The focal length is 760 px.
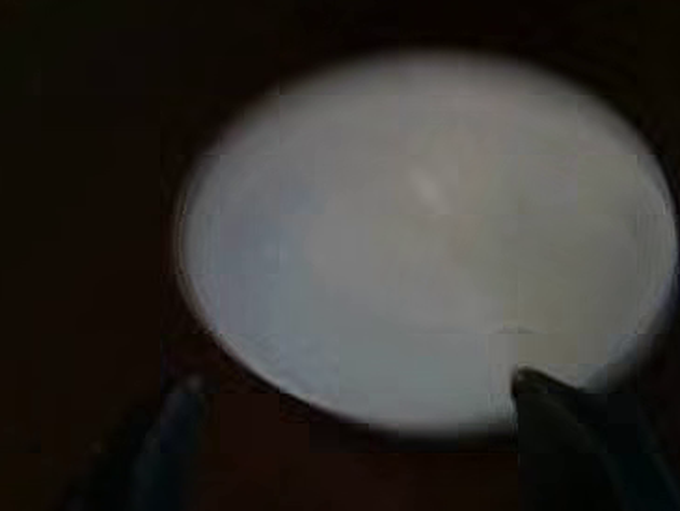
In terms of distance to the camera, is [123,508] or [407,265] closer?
[123,508]

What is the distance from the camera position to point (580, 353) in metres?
0.261

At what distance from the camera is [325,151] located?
0.331 metres

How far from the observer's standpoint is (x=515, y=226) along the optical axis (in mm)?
304

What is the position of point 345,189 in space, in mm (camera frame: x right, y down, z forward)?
(2, -27, 315)

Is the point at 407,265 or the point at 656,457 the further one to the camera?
the point at 407,265

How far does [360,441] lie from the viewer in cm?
24.6

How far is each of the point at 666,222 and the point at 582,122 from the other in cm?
6.1

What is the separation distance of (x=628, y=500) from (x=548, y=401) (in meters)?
0.022

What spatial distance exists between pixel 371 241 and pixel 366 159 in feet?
0.148

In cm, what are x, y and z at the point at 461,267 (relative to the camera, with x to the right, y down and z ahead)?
(4.6, 0.5, 29.3)

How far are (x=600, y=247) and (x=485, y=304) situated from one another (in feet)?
0.163

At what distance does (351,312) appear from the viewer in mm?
276

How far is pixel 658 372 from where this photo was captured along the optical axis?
0.261 meters

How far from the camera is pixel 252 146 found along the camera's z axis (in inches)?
13.32

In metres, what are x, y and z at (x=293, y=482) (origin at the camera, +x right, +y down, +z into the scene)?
(-0.015, 0.072, 0.235)

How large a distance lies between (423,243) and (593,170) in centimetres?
7.4

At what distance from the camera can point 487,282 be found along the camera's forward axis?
0.288m

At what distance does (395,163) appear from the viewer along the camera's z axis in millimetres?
324

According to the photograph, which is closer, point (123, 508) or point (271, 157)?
point (123, 508)

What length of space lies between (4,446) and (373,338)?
0.134m
